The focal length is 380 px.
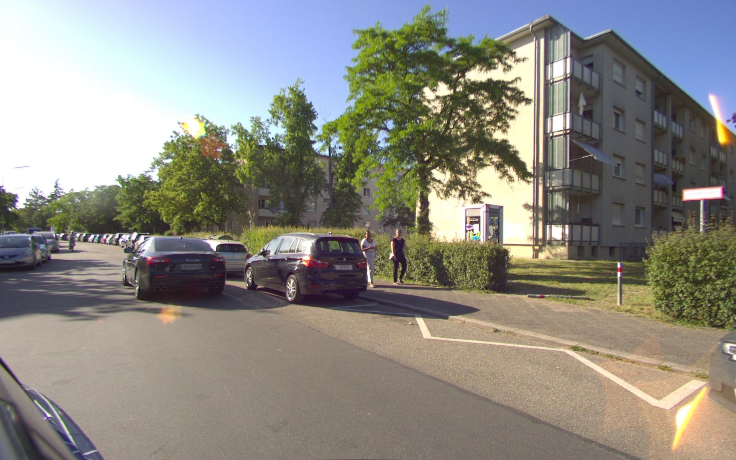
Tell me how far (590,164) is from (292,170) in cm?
2977

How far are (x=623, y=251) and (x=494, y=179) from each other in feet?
29.4

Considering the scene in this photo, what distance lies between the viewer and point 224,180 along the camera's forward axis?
4671cm

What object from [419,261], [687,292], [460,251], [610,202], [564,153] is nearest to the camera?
[687,292]

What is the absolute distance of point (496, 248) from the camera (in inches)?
403

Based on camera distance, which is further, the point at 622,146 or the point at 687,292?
the point at 622,146

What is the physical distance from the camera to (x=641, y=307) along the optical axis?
25.8 ft

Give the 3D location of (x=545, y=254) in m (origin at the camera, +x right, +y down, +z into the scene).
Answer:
(9.20, 1.27, 19.19)

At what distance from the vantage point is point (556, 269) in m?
14.6

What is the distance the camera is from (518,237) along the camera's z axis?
2031cm

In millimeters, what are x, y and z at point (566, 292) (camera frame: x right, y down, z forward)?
(5390, 1634, 10079)

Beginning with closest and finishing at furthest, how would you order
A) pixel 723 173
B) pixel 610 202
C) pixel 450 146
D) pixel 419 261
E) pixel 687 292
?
pixel 687 292 → pixel 419 261 → pixel 450 146 → pixel 610 202 → pixel 723 173

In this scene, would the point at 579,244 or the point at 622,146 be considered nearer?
the point at 579,244

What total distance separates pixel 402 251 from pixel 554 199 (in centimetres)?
1106

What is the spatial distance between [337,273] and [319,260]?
1.65 ft

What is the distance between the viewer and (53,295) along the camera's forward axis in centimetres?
957

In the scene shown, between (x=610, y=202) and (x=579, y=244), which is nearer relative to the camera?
(x=579, y=244)

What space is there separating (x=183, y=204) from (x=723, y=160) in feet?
189

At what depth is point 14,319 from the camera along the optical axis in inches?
266

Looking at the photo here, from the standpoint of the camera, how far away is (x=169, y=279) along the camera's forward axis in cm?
735

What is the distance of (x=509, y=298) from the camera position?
9.37 metres

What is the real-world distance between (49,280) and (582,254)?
22.8 meters

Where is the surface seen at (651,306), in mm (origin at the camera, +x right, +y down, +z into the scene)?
(6061, 1579, 8010)
